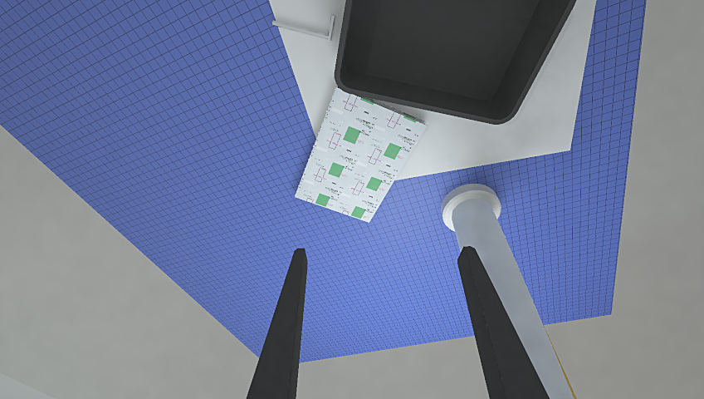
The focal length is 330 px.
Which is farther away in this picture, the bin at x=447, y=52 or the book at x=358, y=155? the book
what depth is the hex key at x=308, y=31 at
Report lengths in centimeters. about 38.3 centimeters
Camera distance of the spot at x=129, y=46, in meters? about 0.409 meters
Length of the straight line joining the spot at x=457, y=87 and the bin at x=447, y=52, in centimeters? about 4.6 centimeters
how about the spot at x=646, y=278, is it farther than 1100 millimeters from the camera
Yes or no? yes
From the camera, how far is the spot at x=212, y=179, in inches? about 20.8 inches
